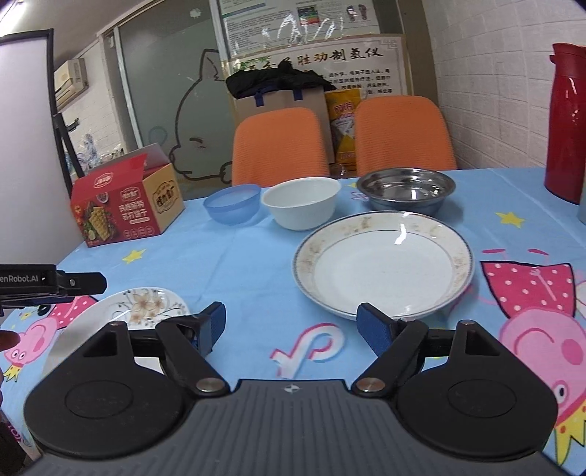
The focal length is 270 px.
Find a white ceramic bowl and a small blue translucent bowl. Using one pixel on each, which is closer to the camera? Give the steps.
White ceramic bowl: at (308, 207), depth ≈ 34.0 cm
Small blue translucent bowl: at (234, 207), depth ≈ 40.5 cm
Compare the depths: 34.0 < 40.5
Closer: white ceramic bowl
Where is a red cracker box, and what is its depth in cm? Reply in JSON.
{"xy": [129, 199], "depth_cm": 43.6}
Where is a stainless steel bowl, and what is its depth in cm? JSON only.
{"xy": [405, 189], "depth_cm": 38.6}
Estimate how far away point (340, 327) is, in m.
0.220
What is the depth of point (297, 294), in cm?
26.7
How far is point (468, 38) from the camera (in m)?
0.638
